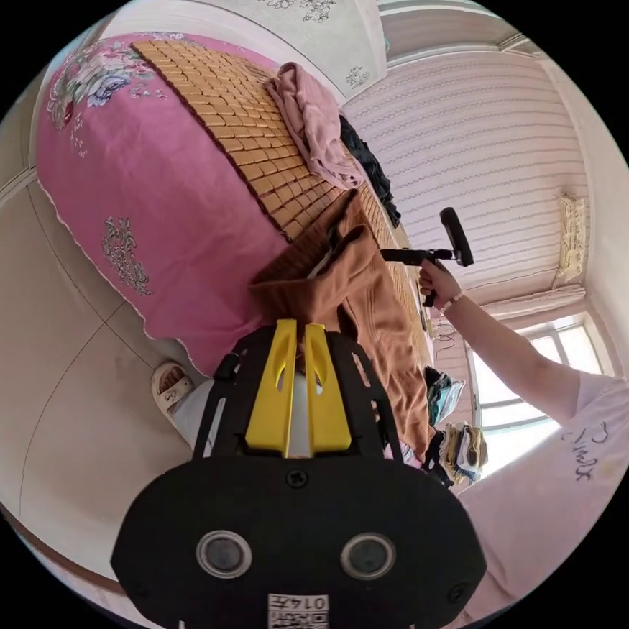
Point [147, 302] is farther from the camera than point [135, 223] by 11.8 centimetres.
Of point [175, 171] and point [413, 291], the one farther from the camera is point [413, 291].
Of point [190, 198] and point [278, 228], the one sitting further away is point [278, 228].
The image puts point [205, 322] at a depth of 23.2 centimetres.
